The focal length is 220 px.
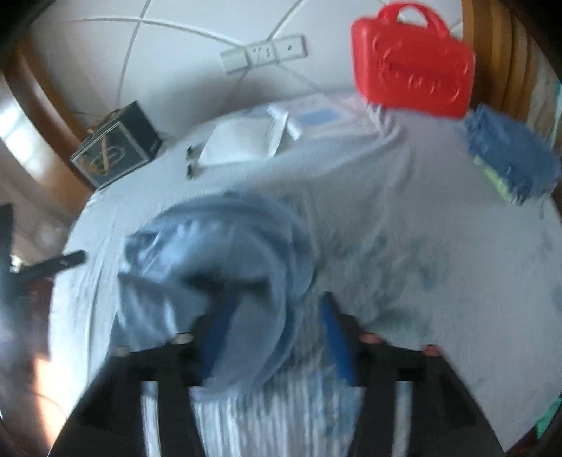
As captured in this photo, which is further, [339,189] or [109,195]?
[109,195]

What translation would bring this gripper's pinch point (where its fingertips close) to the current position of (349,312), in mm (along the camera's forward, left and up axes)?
(88, -76, -44)

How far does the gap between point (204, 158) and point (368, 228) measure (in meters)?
0.345

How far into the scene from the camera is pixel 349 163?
315mm

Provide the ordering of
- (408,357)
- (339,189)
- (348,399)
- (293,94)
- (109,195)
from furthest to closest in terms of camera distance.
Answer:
(293,94) → (109,195) → (339,189) → (348,399) → (408,357)

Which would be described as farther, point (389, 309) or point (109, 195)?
point (109, 195)

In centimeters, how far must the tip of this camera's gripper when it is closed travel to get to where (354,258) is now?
14.3

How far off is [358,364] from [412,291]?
0.185 metres

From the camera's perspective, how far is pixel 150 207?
0.382 metres

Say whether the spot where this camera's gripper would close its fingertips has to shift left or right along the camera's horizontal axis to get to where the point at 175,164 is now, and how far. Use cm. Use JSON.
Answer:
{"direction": "left", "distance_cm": 24.1}

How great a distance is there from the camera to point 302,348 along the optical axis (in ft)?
0.691

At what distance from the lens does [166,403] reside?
0.132 ft

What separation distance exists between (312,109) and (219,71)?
0.408 meters

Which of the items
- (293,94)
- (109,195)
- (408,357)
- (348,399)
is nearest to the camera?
(408,357)

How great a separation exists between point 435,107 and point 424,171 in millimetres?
257

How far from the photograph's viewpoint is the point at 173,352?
0.063 meters

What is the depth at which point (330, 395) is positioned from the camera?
0.580 ft

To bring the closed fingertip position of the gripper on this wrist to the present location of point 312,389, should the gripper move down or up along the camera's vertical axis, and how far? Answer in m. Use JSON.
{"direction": "down", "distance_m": 0.122}

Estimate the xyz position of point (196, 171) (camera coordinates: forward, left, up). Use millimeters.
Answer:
(402, 166, 137)

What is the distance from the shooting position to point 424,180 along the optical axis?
27.2cm

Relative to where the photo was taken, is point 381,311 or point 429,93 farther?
point 429,93

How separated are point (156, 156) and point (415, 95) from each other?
0.684 metres

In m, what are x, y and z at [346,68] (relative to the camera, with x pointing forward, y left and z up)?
(0.537, -0.232, 0.574)

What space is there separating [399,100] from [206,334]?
0.562 meters

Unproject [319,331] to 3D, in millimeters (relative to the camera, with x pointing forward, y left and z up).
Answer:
(217, -45, -102)

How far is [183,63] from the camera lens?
505 millimetres

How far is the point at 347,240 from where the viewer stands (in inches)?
9.94
